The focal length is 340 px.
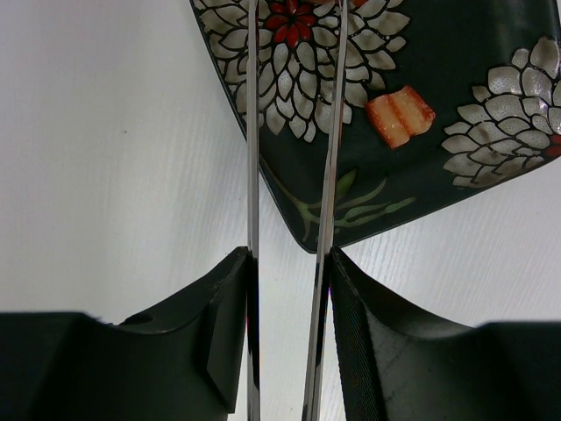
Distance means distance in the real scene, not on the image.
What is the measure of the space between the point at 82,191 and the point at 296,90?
0.159m

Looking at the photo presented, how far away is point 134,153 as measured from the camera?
22.7 centimetres

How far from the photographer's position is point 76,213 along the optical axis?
0.774 ft

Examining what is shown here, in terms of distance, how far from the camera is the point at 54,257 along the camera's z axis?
24.3 centimetres

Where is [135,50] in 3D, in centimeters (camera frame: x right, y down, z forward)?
(-9.3, -10.0, 21.1)

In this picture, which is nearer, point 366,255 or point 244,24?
point 244,24

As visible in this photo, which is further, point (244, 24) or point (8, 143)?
point (8, 143)

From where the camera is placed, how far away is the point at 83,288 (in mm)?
251

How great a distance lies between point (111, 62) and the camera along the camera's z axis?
212 millimetres

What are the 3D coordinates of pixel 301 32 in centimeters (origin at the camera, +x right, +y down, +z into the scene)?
(1.0, -10.7, 20.5)

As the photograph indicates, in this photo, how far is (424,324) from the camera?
0.228 ft

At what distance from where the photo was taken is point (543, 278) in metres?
0.266

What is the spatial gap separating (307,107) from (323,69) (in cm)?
2.5

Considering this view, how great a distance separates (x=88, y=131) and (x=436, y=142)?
0.229 meters

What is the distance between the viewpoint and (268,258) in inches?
9.89

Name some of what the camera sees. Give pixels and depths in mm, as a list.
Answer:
- dark floral plate (456,62): 213 mm

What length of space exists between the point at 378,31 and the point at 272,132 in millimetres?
89
